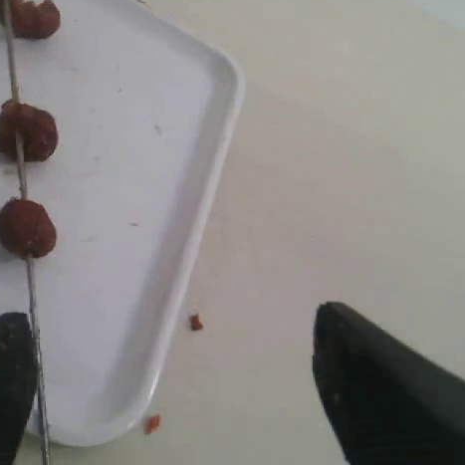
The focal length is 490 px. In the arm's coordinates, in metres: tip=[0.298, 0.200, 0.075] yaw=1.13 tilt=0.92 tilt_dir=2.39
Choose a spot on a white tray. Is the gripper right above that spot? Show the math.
White tray: at (127, 136)
Spot straight below the gripper: (72, 397)
Offset right in the picture ~ 0.018 m
Offset up in the picture ~ 0.137 m
Picture right, in the arm's axes = (cos(yaw), sin(yaw)) = (cos(1.13), sin(1.13)) = (0.427, 0.904)
Picture up, in the arm's axes = (-sin(yaw), cos(yaw)) = (-0.904, 0.427)
Move = offset right * picture right + offset up * picture up = 0.018 * (0.427, 0.904) + 0.137 * (-0.904, 0.427) = (-0.116, 0.075) m
Goal = tip + move = (0.298, 0.200) + (-0.116, 0.075) = (0.182, 0.275) m
Length of the move = sqrt((-0.116)**2 + 0.075**2) = 0.138 m
Lined up (within 0.02 m)? 0.138 >= 0.02, so no
